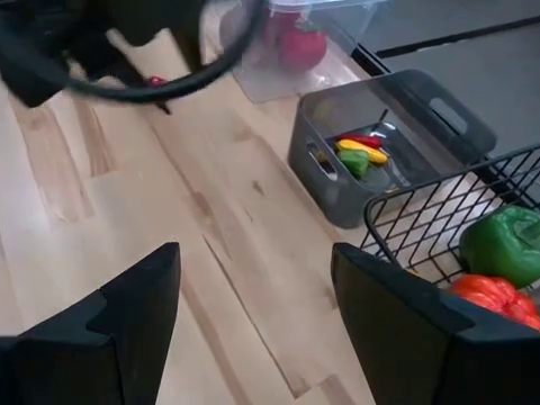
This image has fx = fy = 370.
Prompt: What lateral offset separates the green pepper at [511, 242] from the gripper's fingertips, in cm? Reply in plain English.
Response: Centering the tool tip on the green pepper at [511, 242] calls for a sideways translation of 24.3 cm to the right.

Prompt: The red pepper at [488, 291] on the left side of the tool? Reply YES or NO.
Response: NO

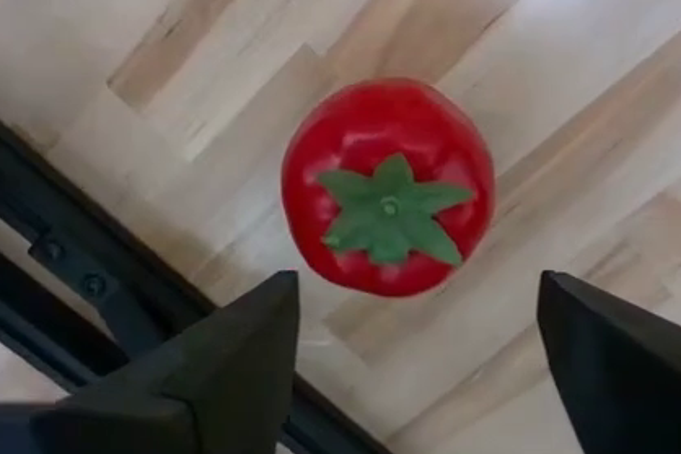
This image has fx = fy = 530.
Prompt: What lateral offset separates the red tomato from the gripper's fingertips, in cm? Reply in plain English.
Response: Centering the tool tip on the red tomato calls for a sideways translation of 0.6 cm to the left.

